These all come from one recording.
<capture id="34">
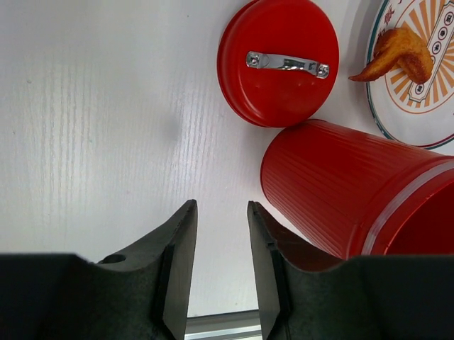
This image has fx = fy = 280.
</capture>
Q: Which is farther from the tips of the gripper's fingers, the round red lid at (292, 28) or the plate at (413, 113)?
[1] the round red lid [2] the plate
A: [2]
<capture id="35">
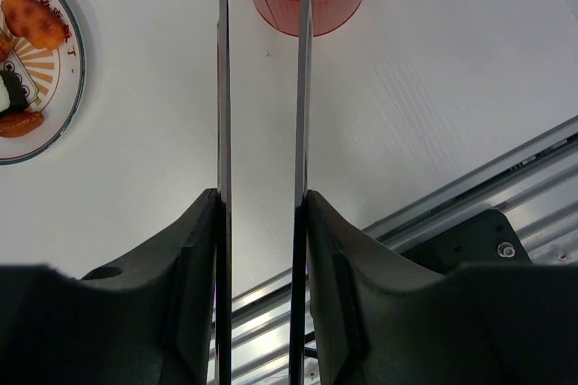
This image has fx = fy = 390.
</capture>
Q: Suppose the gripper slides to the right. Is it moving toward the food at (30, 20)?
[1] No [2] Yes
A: [1]
